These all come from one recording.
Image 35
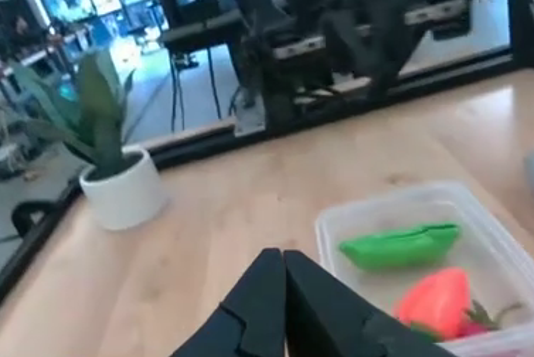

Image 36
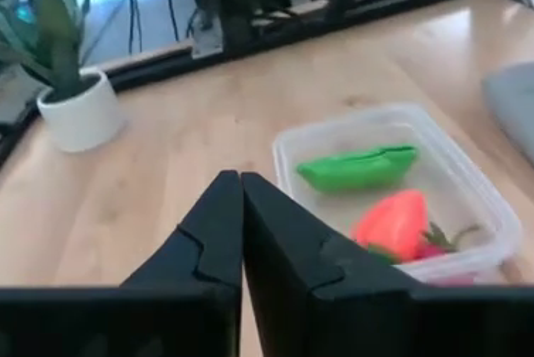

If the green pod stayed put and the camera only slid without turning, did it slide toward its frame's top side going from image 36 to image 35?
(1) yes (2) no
(1) yes
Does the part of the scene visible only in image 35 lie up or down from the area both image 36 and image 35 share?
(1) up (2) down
(1) up
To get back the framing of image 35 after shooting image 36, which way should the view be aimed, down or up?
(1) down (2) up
(2) up
